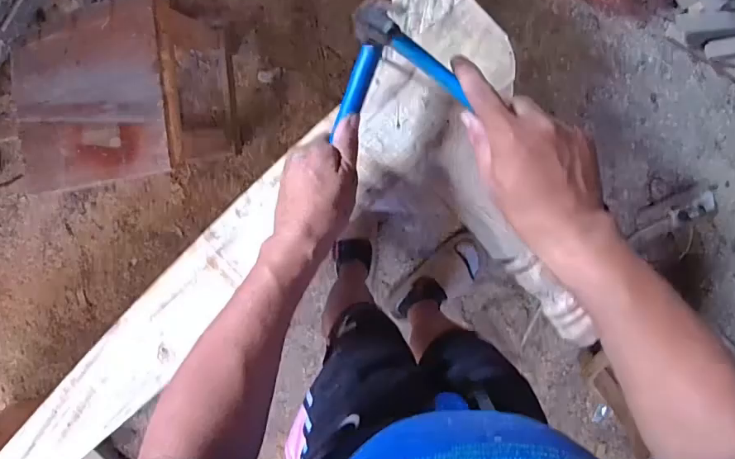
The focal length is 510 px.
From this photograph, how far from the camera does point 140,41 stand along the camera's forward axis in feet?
2.198

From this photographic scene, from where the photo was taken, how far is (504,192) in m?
0.368

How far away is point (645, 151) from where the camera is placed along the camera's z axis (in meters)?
1.146

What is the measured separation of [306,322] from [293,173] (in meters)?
0.918

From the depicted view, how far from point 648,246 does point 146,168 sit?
1.199 meters

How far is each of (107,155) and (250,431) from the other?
0.543m

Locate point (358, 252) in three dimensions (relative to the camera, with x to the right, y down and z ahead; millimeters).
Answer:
(-19, 51, 1121)

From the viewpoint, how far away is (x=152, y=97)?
0.689m

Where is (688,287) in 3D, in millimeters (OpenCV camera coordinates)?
(911, 162, 1230)

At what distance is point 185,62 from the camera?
3.661 ft

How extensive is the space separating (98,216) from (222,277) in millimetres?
845

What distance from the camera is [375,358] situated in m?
0.664

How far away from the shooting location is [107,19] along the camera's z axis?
0.663 m

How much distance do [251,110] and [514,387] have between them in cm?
84.1

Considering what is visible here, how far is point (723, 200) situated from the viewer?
116.5 cm

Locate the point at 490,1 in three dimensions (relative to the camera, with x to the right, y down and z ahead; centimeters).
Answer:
(28.6, -52.8, 106.8)

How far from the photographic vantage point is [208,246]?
574 mm
